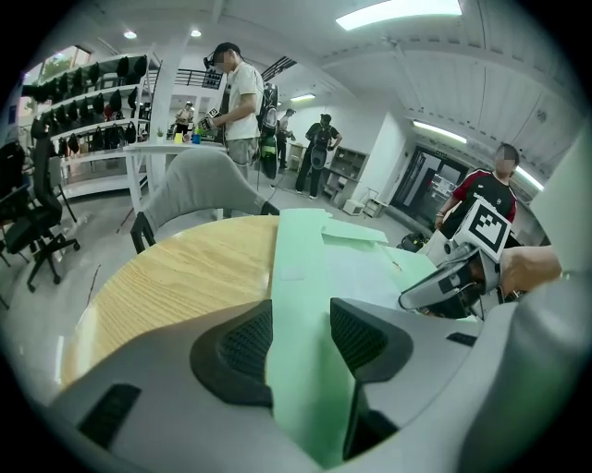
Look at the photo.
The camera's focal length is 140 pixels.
Depth reading at pixel (348,111)?

Around 2.68 m.

Q: distance between pixel (289,162) and pixel (358,313)?

Around 4.40 m.

Estimate the distance between the camera and pixel (399,121).

Around 2.37 m.

whether pixel (299,309) is farther from the viewer than pixel (289,162)

No.

